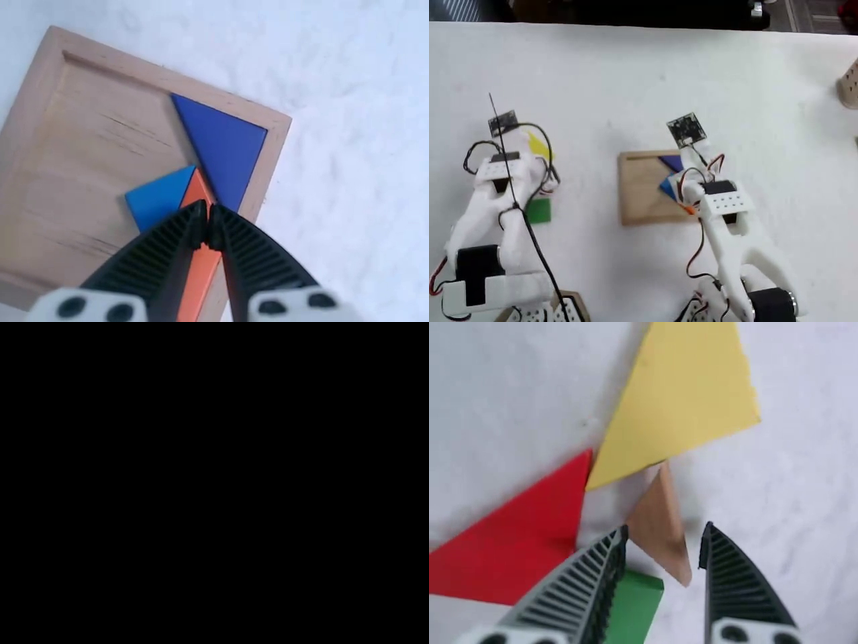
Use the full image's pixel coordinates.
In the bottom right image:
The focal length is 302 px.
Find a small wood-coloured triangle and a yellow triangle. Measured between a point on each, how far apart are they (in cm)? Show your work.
Small wood-coloured triangle: pixel (661, 517), depth: about 11.0 cm
Yellow triangle: pixel (690, 395), depth: about 9.9 cm
Offset across the image: about 4.2 cm
Depth offset = 11.0 - 9.9 = 1.1 cm
Distance = sqrt(offset across the image^2 + depth offset^2) = sqrt(4.2^2 + 1.1^2) = 4.3 cm
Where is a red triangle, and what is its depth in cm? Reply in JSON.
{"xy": [509, 543], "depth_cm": 10.8}
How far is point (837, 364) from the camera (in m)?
0.108
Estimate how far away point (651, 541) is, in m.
0.114
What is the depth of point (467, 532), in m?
0.107
